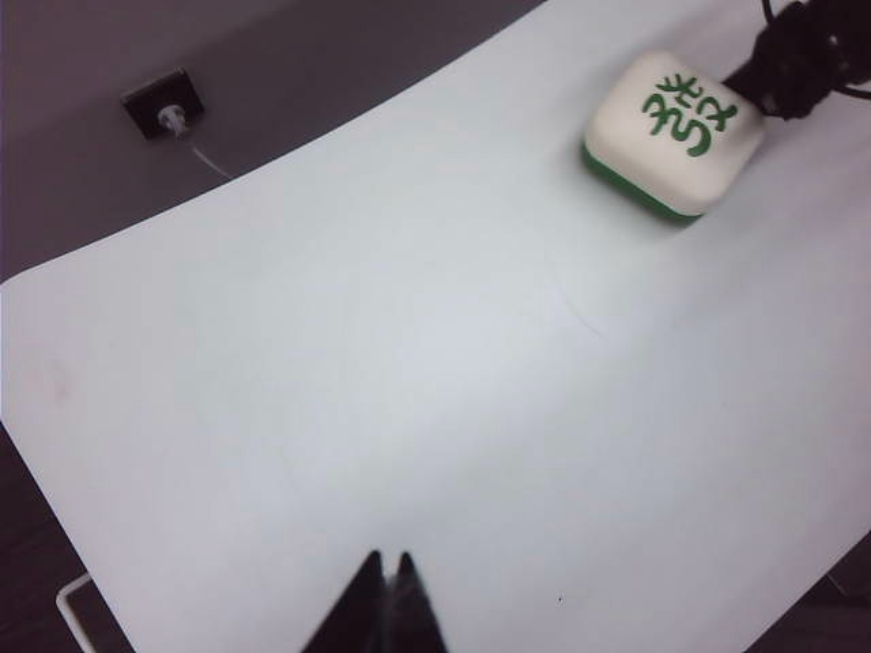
Input: In this image, how far are the gripper's fingertips from the foam mahjong at pixel column 674, row 134 (centimeters)?
Output: 39.8
